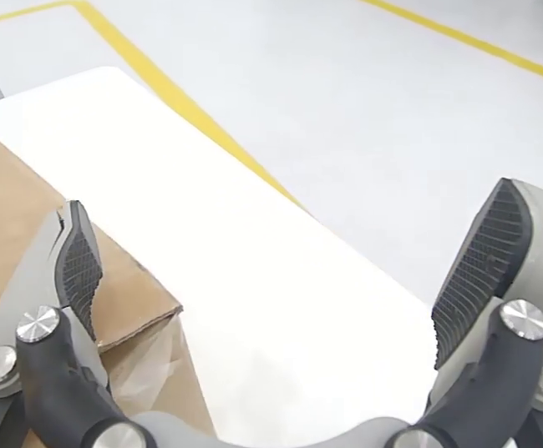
camera range to the surface at x=489, y=173 = 1.29m
the surface at x=254, y=57 camera range = 1.70m
the surface at x=159, y=125 distance from viewpoint = 0.49m
distance from camera to the surface at x=481, y=61 = 1.70m
nearest pick (the surface at x=532, y=305, the surface at x=501, y=22) = the surface at x=532, y=305
d(the surface at x=501, y=22, the surface at x=254, y=57) = 1.32m
distance from camera to the surface at x=239, y=50 = 1.74m
